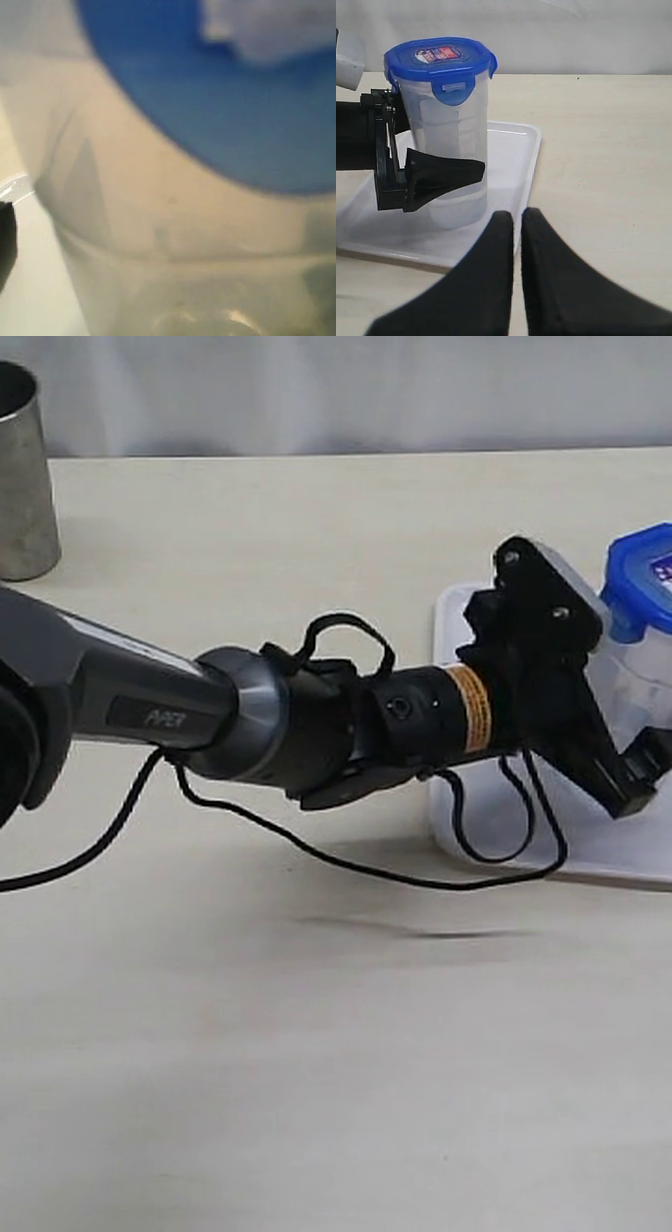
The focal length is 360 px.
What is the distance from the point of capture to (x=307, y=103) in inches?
10.41

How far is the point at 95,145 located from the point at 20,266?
97 mm

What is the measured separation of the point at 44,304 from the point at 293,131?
0.196 m

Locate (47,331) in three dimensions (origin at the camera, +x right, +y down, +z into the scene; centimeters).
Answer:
(-5.7, 7.7, 17.6)

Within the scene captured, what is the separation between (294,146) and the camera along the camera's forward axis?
0.263 metres

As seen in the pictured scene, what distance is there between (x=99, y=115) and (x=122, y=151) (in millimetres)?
36

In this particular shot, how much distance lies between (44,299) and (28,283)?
16 millimetres

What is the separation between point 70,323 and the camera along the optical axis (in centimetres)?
17.9

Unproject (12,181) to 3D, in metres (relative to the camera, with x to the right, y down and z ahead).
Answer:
(-0.117, 0.010, 0.275)

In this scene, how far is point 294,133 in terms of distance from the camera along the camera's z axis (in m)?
0.263

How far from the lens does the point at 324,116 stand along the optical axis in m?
0.266

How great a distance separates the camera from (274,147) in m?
0.262

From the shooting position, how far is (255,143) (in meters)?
0.262

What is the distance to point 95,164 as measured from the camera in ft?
0.853

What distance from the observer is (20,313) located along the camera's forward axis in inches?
7.31

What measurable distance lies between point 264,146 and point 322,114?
50mm

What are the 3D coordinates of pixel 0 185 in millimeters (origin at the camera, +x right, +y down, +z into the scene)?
(-126, 13, 272)

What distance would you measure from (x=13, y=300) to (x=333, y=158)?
0.750ft
